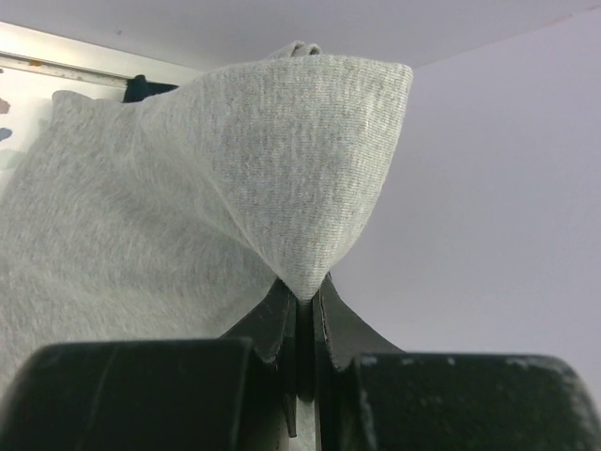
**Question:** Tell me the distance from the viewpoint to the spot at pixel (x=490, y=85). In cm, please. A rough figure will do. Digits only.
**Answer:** 35

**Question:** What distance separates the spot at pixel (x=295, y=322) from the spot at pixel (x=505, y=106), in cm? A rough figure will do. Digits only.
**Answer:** 35

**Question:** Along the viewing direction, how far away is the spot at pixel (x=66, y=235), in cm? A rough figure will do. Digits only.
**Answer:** 21

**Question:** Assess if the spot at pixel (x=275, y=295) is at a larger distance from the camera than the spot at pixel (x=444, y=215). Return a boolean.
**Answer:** false

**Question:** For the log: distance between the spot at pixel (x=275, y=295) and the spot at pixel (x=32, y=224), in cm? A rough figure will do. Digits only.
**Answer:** 18

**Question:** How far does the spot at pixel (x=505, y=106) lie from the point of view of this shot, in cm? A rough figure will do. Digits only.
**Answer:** 34

